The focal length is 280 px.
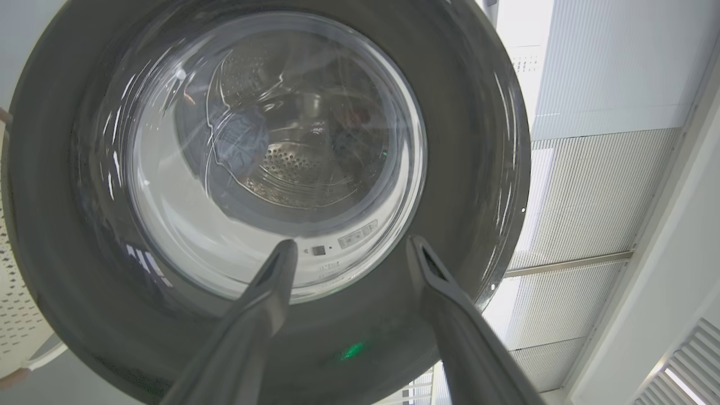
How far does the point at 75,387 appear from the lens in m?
0.446
